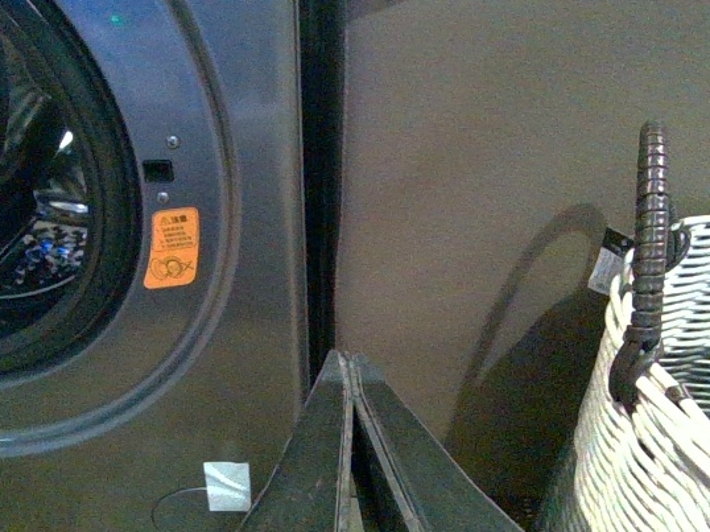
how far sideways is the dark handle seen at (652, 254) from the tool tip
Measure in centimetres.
15 centimetres right

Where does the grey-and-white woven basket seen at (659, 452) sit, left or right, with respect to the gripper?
right

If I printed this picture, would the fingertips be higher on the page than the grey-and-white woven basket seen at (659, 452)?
yes

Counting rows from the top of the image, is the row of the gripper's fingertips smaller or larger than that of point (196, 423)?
smaller

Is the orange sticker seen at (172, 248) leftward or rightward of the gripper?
left

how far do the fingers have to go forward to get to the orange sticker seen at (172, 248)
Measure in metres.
0.23 metres

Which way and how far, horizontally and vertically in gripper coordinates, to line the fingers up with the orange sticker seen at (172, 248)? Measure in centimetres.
9 centimetres left and 11 centimetres down

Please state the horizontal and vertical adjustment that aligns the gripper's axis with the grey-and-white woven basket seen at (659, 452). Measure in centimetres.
14 centimetres right and 11 centimetres down

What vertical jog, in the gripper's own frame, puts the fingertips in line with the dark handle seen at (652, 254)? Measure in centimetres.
4 centimetres down

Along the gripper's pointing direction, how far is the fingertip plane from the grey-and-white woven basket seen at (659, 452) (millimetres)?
68 millimetres

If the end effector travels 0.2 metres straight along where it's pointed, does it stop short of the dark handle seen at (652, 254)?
no

